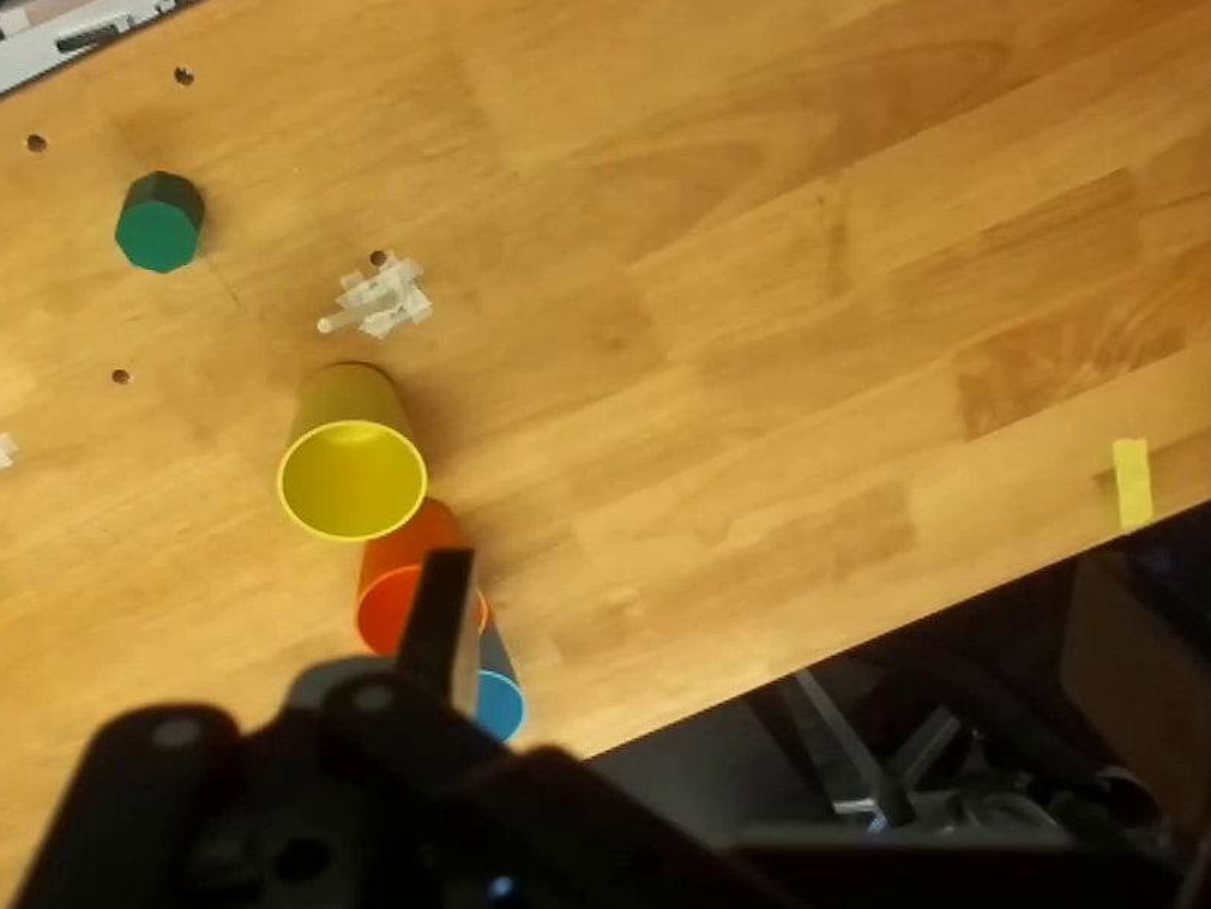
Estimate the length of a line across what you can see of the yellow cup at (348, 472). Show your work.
Real size ≈ 9.8 cm
Opposite edges: (310, 376), (374, 537)
Size in pixels = √((374 - 310)² + (537 - 376)²) = 173 px
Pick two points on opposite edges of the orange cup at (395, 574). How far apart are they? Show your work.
Real size ≈ 9.1 cm
Opposite edges: (358, 630), (442, 505)
Size in pixels = √((442 - 358)² + (630 - 505)²) = 151 px
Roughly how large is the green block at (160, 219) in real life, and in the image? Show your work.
Real size ≈ 4.8 cm
Opposite edges: (148, 268), (171, 176)
Size in pixels = √((171 - 148)² + (268 - 176)²) = 95 px
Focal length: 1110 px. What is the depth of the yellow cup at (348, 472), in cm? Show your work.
Depth = focal length × real size / size in pixels = 1110 × 9.8 / 173 = 62.9 cm
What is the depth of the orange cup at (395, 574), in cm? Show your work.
Depth = focal length × real size / size in pixels = 1110 × 9.1 / 151 = 66.9 cm
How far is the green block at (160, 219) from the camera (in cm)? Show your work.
Depth = focal length × real size / size in pixels = 1110 × 4.8 / 95 = 56.1 cm
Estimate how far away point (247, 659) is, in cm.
74.9
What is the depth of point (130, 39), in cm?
52.3
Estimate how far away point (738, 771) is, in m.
1.30
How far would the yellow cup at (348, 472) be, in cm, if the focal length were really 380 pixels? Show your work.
Depth = focal length × real size / size in pixels = 380 × 9.8 / 173 = 21.5 cm
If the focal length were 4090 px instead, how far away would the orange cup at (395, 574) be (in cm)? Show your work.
Depth = focal length × real size / size in pixels = 4090 × 9.1 / 151 = 246.5 cm
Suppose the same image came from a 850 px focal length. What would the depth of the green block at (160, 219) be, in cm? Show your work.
Depth = focal length × real size / size in pixels = 850 × 4.8 / 95 = 42.9 cm
